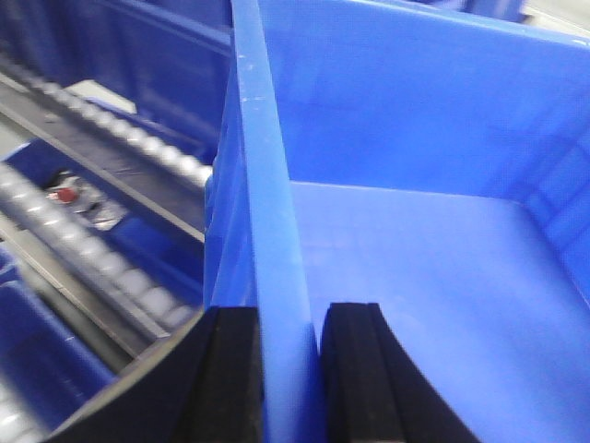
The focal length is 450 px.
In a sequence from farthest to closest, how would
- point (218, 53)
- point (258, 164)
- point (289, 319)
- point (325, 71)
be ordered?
point (218, 53)
point (325, 71)
point (258, 164)
point (289, 319)

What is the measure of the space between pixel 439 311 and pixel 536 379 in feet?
0.27

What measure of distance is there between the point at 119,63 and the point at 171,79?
0.325 feet

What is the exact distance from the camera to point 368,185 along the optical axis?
37.8cm

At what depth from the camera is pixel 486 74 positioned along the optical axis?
32.8cm

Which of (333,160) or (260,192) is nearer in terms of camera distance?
(260,192)

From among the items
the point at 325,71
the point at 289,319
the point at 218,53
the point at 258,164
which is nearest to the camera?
the point at 289,319

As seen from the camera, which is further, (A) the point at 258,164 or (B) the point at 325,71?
(B) the point at 325,71

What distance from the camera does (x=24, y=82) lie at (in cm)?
66.1

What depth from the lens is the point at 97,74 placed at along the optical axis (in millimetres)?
647

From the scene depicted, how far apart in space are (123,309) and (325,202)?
251mm

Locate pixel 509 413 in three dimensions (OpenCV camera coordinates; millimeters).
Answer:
(143, 136, 292)

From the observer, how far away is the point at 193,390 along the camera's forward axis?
0.08 metres

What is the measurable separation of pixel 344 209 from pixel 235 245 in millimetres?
178

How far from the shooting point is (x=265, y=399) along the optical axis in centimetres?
10.0

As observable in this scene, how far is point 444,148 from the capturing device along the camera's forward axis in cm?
36.7

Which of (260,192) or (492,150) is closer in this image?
(260,192)

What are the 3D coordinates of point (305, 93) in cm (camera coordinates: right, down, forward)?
(1.4, -7.5, 32.0)

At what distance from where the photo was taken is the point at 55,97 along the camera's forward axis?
643mm

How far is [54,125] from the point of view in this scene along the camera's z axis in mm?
613

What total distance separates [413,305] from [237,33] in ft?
0.71

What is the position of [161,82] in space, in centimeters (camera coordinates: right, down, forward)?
(-15.3, -14.6, 56.3)

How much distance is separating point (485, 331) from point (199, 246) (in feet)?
0.88
